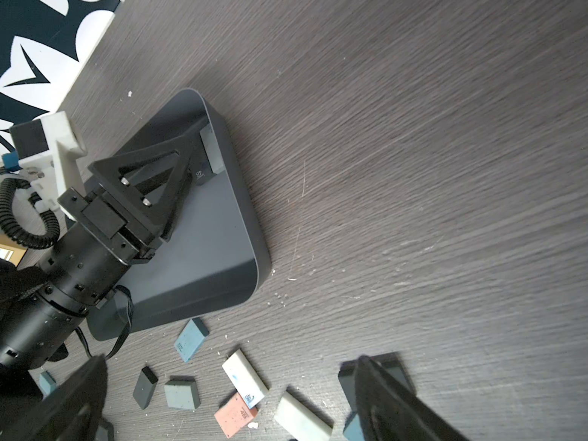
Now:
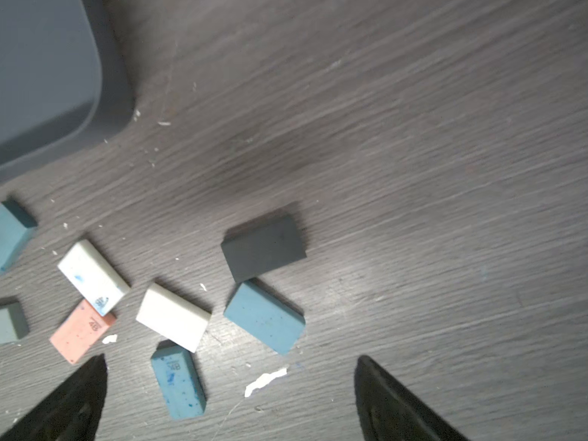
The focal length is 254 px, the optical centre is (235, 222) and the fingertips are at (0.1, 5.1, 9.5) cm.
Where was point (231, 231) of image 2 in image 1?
[346, 364]
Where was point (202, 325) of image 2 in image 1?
[325, 437]
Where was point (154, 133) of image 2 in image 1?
[284, 284]
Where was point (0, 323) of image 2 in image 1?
[186, 395]
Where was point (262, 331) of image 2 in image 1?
out of view
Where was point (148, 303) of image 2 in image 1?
[282, 408]
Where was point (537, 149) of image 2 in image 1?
out of view
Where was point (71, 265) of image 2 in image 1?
[230, 367]
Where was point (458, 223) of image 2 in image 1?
out of view
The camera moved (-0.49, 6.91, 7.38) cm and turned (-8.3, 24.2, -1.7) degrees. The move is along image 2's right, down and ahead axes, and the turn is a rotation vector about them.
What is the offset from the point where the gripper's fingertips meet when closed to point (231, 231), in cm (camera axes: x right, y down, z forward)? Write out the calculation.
Match in image 1: (346, 364)
Lens distortion: small, but non-square pixels can throw off triangulation
Depth by eye ~ 15.8 cm
Right of the camera = (x - centre x) * depth / focal length = (231 - 235) * 15.8 / 254 = -0.2 cm
Down from the camera = (y - centre y) * depth / focal length = (231 - 222) * 15.8 / 254 = 0.6 cm
From the fingertips = (right, down, depth) - fingertips = (-0.2, 0.6, 15.8) - (0.1, 5.1, 9.5) = (-0.3, -4.5, 6.3) cm
Between the fingers? no
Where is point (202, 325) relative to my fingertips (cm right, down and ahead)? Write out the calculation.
Match in image 1: (325, 437)
Lens distortion: small, but non-square pixels can throw off triangulation
Depth by eye ~ 16.1 cm
Right of the camera ~ -2.1 cm
Down from the camera ~ 6.1 cm
From the fingertips = (right, down, depth) - fingertips = (-2.1, 6.1, 16.1) - (0.1, 5.1, 9.5) = (-2.2, 1.0, 6.6) cm
Between the fingers? no
